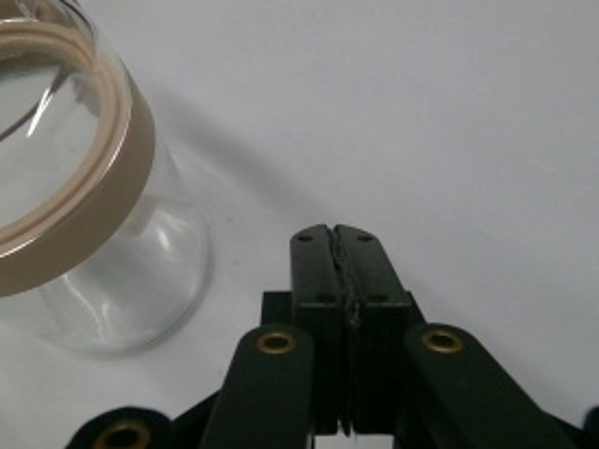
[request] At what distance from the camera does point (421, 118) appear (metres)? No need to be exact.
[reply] 0.22 metres
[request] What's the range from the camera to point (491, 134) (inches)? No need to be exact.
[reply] 9 inches
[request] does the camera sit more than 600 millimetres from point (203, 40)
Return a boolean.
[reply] false
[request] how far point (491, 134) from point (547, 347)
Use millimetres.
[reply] 97 millimetres
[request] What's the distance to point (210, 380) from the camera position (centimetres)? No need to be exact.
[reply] 18 centimetres
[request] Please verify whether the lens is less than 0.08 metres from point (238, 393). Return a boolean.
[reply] true
